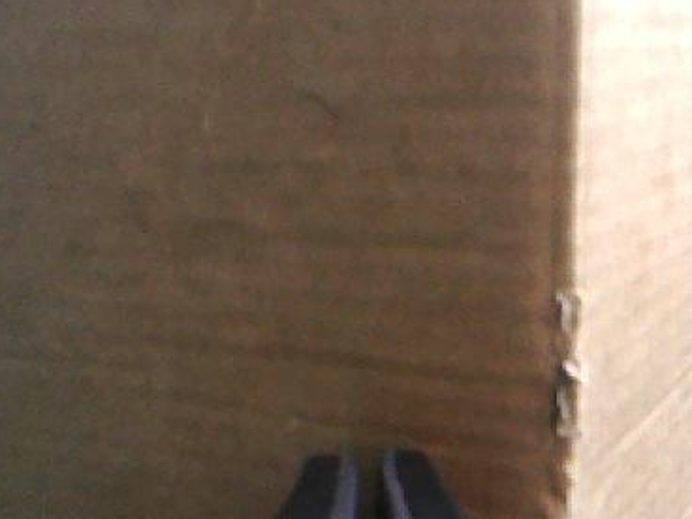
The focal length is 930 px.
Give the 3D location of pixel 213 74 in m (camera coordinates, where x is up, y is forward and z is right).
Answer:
(0.024, 0.121, -0.017)

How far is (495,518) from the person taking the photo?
11.3 cm

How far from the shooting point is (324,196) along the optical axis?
0.383 ft

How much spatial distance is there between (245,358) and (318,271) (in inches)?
0.69

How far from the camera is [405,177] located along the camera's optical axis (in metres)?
0.111

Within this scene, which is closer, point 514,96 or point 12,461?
point 514,96

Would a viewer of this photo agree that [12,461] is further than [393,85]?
Yes

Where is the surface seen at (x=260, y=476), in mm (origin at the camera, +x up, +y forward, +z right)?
(-30, 129, -12)

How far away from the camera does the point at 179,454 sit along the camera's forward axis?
136mm

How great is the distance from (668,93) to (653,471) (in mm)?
57

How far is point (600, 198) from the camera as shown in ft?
0.362

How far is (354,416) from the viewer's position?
0.395 ft

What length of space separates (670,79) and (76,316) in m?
0.093

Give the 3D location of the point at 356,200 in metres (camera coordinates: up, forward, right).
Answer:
(0.007, 0.115, 0.001)

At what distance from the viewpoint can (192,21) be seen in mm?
122

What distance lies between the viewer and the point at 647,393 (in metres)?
0.135

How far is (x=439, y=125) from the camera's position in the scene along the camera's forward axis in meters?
0.108

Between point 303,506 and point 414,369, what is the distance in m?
0.024

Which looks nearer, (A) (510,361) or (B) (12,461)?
(A) (510,361)

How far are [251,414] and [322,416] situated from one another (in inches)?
0.45

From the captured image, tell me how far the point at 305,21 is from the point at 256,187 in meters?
0.022
